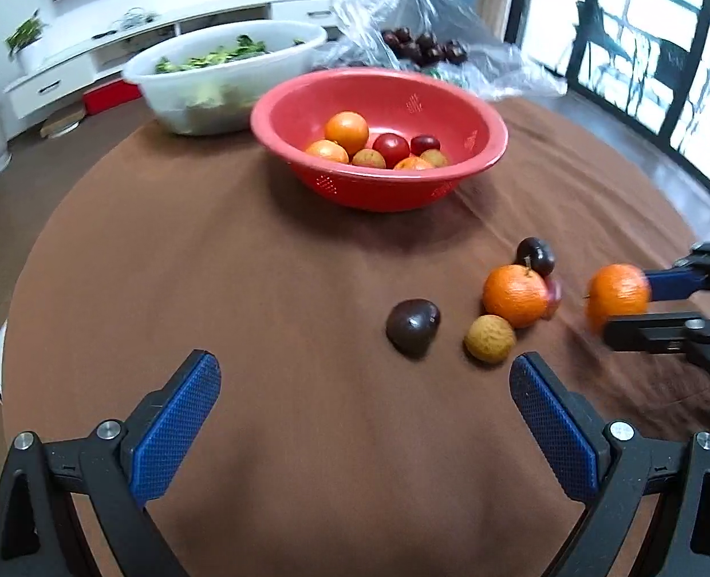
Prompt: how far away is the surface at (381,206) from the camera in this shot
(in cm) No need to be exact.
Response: roughly 24 cm

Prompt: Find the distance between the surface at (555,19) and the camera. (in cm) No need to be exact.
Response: roughly 169 cm

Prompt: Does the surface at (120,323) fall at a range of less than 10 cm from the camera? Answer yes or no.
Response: no

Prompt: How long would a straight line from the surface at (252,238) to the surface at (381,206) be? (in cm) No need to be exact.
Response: roughly 9 cm

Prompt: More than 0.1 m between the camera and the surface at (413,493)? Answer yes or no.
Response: yes

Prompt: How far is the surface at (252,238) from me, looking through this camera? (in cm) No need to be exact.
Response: roughly 23 cm

